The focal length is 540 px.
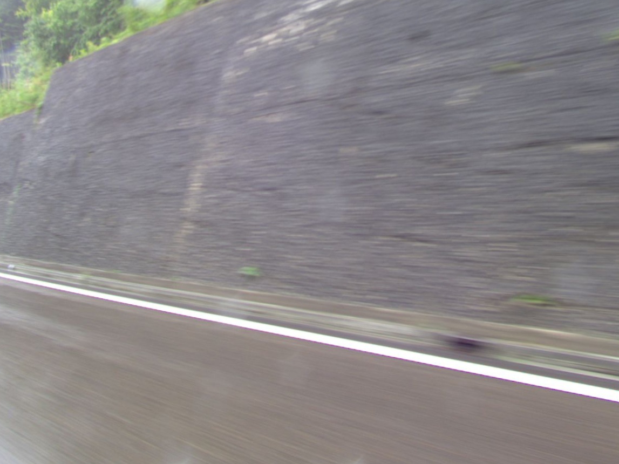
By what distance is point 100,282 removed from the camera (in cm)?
1098

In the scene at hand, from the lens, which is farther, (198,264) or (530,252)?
(198,264)

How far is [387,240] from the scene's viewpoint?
781 centimetres

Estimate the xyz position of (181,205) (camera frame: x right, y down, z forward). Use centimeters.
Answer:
(-267, -53, 1103)

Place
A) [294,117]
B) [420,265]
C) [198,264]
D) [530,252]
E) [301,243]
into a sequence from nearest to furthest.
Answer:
[530,252]
[420,265]
[301,243]
[294,117]
[198,264]

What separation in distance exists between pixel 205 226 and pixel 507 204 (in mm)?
5699

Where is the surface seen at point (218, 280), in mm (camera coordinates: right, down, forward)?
(-1662, 851, 9792)

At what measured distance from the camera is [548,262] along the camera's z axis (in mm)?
6453

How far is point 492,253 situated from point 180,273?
6.00 metres

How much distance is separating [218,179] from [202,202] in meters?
0.56

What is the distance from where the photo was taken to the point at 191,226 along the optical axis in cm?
1060

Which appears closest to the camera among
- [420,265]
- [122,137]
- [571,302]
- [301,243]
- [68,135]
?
[571,302]

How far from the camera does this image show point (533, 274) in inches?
256

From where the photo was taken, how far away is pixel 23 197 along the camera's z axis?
16.5 meters

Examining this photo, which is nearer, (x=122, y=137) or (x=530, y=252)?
(x=530, y=252)

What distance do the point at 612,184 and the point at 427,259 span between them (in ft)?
7.57

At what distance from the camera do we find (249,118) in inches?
407

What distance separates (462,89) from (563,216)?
2.26 meters

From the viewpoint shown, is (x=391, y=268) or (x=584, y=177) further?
(x=391, y=268)

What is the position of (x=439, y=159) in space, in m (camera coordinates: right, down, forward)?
(1.79, -0.99, 7.57)

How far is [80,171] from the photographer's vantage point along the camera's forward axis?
14401mm

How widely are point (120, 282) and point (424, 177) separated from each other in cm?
636

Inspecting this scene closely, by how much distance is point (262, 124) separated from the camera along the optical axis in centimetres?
995
